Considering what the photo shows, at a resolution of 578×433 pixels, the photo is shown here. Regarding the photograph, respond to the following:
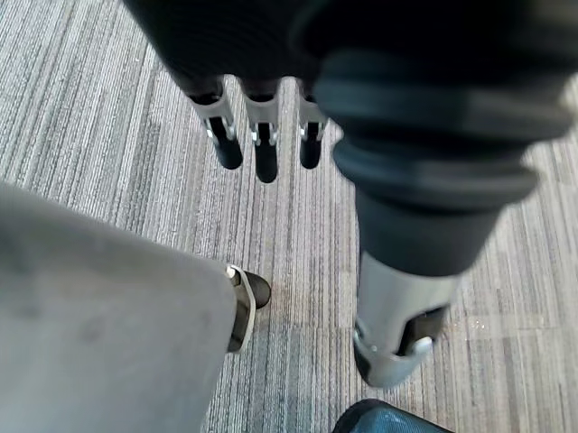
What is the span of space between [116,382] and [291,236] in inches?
16.11

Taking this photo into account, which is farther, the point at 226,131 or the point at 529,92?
the point at 226,131

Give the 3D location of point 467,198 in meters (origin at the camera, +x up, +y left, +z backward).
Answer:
(0.005, -0.030, -0.048)

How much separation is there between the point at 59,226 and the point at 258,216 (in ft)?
1.29

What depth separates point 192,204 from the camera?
1.545ft

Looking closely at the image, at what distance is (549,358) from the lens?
2.280 feet

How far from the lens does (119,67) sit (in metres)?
0.48

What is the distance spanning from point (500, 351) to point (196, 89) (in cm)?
82.4

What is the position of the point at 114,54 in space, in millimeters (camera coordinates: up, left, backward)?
(299, 320, -481)

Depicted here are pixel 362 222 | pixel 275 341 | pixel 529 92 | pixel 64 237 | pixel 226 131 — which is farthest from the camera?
pixel 275 341

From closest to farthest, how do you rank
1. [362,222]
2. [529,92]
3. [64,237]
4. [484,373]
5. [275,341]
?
[529,92], [362,222], [64,237], [275,341], [484,373]

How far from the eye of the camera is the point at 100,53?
18.63 inches

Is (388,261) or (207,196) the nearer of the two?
(388,261)

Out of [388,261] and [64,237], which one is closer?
[388,261]

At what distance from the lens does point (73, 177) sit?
1.375ft

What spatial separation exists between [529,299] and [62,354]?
3.083ft

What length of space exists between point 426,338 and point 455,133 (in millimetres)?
63

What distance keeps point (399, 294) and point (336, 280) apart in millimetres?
482

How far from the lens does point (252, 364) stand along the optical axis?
44.8 centimetres

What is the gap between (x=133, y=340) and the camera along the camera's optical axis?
0.413 ft

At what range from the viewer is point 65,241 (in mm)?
116

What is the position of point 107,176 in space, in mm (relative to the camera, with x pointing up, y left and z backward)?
(76, 299, -436)

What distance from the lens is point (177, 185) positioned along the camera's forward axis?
46.9 cm
